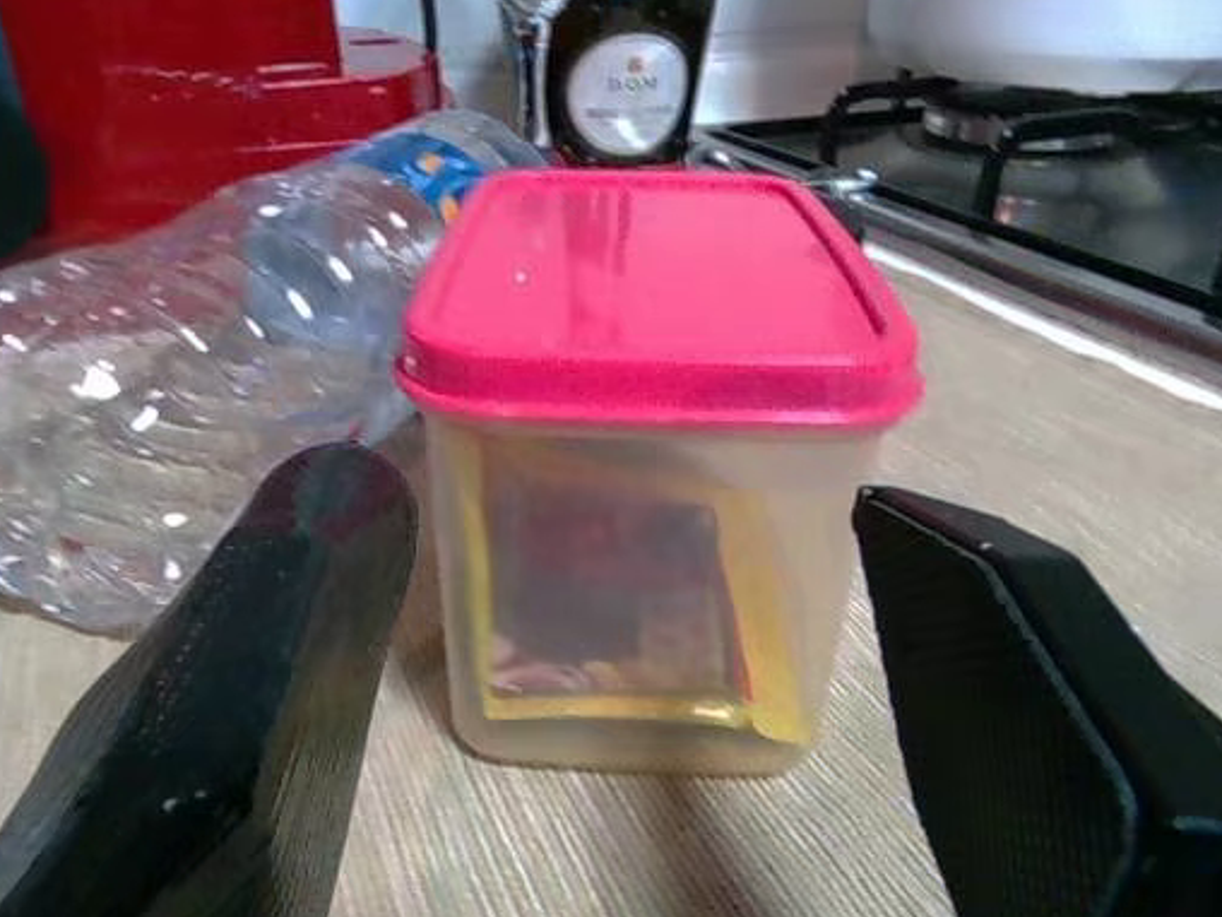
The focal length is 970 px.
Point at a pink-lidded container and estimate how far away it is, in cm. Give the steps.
Pixel: (655, 465)
Opposite edges: (429, 459), (864, 481)
Span in the image = sqrt((864 - 429)**2 + (481 - 459)**2) = 436 px
Actual span ~ 5.8 cm
Depth = focal length * actual span / span in the image = 970 * 5.8 / 436 = 12.9 cm
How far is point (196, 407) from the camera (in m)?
0.171
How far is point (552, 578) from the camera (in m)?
0.138
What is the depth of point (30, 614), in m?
0.183
